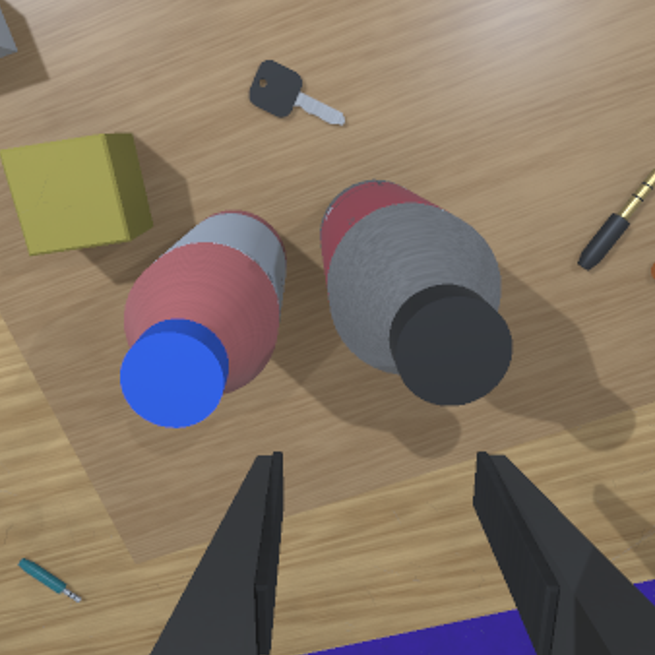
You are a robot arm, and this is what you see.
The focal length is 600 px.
### Estimate how much forward motion is left before the fingertips draw level with the key seen at (285, 93). No need to be exact.
241mm.

### Estimate how much forward motion is left before the fingertips draw level with the plug seen at (617, 223). No need to be exact.
238mm.

### Estimate how much forward motion is left before the fingertips draw level with the cube seen at (78, 192). No need to be exact.
194mm.

### Estimate how much forward motion is left before the fingertips draw level with the bottle seen at (214, 301). No need to be exact.
103mm.

